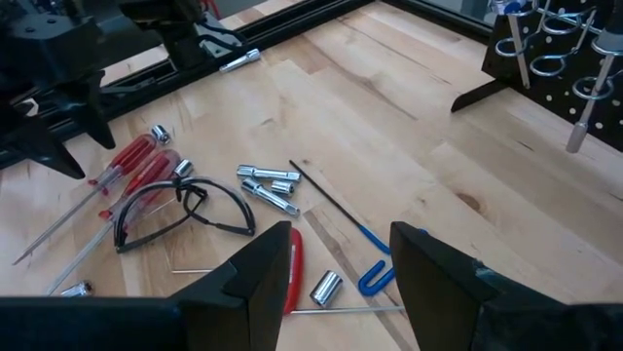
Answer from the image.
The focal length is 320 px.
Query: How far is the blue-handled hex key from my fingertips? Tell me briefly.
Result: Distance is 166 mm.
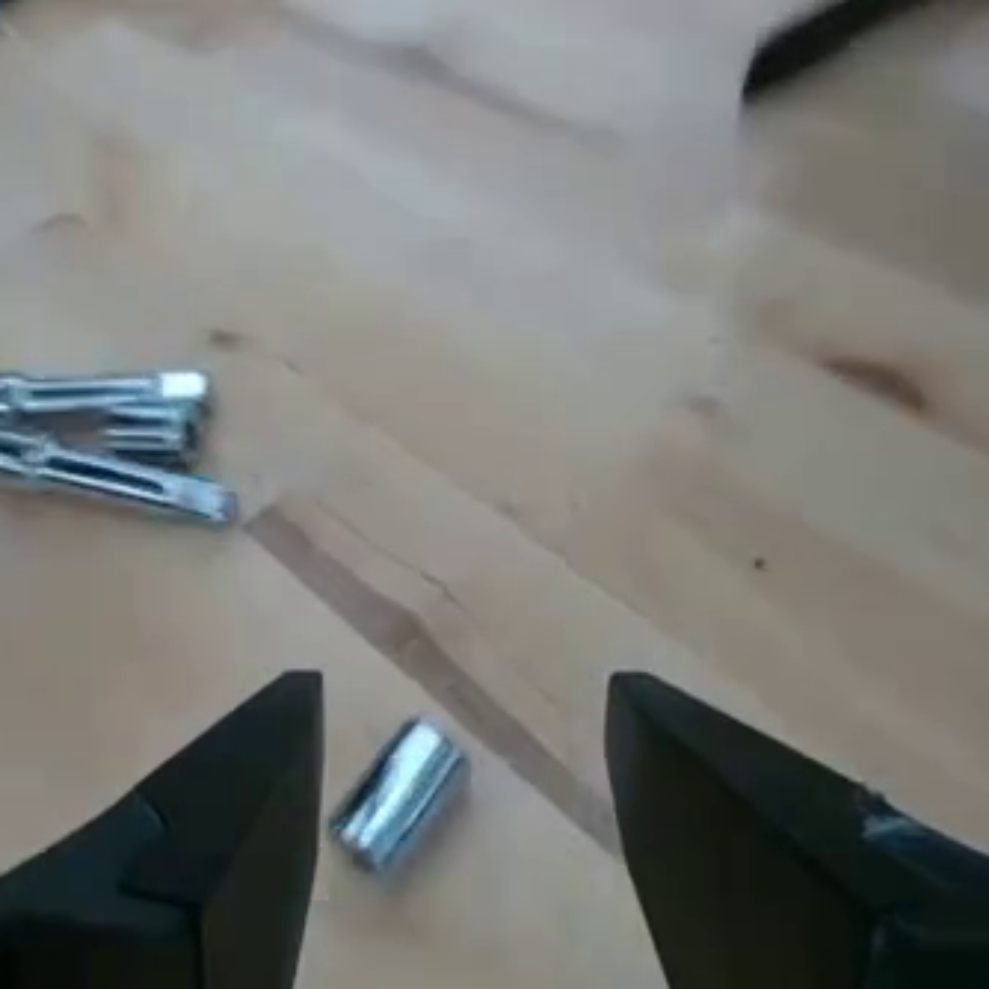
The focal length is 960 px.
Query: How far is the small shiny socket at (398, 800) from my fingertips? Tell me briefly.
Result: Distance is 70 mm.
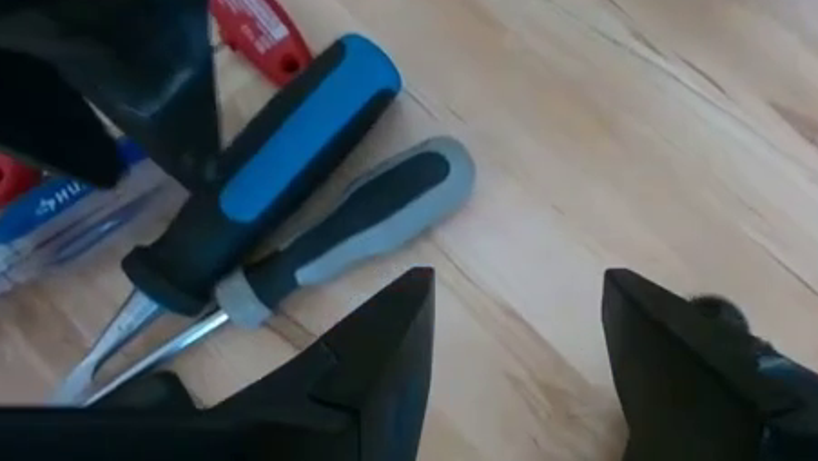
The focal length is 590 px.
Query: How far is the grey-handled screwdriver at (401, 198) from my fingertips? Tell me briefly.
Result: Distance is 114 mm.
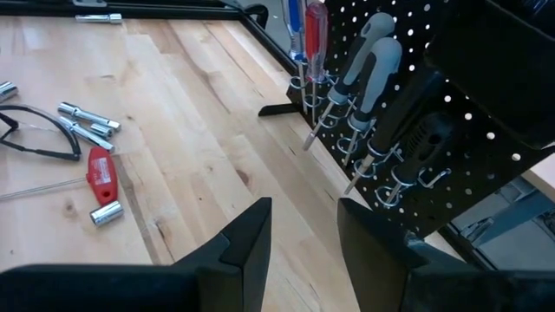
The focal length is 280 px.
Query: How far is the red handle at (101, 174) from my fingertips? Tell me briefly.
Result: Distance is 272 mm.
